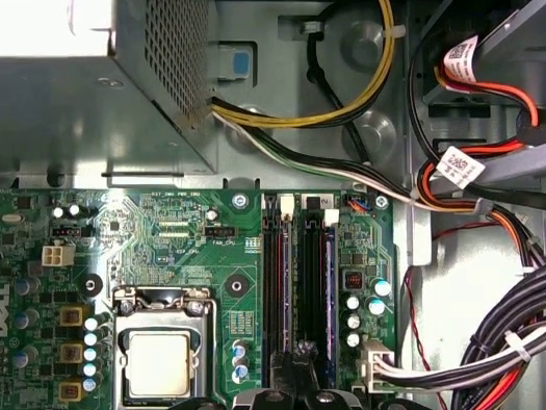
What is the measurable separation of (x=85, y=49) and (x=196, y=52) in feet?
0.308

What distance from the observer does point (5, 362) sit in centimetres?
20.7

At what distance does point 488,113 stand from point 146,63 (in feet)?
0.645

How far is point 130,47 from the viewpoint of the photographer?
3.30 inches

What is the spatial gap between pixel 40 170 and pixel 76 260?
50 millimetres

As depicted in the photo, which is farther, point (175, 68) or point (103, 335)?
point (103, 335)

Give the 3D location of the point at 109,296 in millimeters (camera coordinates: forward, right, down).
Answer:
(210, -84, 47)

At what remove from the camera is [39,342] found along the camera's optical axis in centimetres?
20.8

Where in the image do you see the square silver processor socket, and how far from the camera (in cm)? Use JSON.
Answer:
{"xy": [158, 361], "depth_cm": 20.2}

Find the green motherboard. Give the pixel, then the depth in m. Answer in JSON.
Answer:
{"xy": [175, 234], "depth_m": 0.213}

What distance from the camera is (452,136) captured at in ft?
0.732

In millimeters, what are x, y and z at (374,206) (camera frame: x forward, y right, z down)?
(214, 53, 1)

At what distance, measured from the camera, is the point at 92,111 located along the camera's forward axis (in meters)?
0.107

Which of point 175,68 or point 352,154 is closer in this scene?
point 175,68

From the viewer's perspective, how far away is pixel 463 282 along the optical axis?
0.752 ft

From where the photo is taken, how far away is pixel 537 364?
0.228 m

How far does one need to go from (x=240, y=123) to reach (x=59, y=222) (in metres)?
0.108

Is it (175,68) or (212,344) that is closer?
(175,68)

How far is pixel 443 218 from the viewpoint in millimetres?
229
